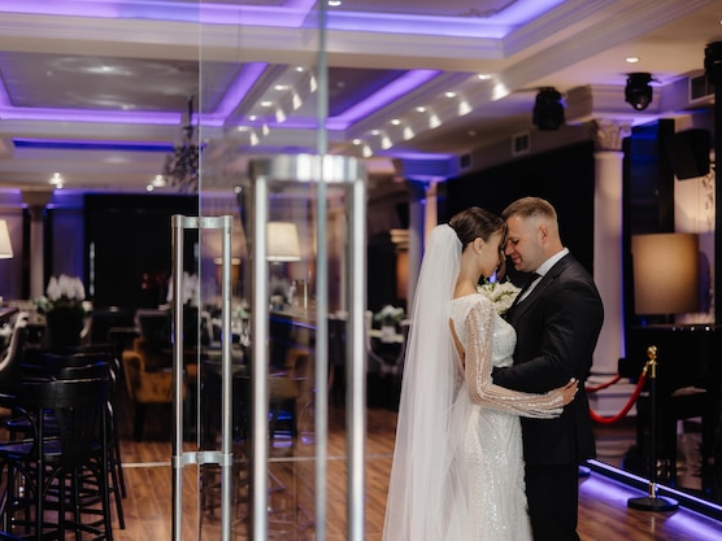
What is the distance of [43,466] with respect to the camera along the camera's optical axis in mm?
4885

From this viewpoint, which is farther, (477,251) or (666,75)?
(666,75)

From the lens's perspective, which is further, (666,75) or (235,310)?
(666,75)

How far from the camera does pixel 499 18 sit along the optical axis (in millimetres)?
7768

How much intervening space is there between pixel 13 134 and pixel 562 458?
11.0 metres

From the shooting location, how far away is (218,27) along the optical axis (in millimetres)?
2200

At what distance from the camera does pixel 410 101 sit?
10.2 meters

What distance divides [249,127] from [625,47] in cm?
596

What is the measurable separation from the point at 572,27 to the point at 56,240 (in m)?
16.5

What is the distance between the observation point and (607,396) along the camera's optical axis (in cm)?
991

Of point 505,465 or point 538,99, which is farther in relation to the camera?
point 538,99

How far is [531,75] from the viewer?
328 inches

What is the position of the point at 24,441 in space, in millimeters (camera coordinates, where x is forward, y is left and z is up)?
(5408, 1735, -882)

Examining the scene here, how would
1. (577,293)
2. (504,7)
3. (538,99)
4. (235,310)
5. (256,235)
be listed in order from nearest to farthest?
(256,235), (235,310), (577,293), (504,7), (538,99)

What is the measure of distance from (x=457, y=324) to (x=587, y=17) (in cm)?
364

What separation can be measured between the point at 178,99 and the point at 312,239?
11091 mm

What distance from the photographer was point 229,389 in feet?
7.37

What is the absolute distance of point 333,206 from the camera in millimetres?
1702

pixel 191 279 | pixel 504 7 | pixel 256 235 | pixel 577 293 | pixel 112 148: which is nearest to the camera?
pixel 256 235

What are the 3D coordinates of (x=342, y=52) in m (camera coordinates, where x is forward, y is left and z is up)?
(7.48, 0.13, 1.55)

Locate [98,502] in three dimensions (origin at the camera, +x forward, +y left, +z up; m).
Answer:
(6.81, 1.71, -1.51)

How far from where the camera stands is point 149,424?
11089 millimetres

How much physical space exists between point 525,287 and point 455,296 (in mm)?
281
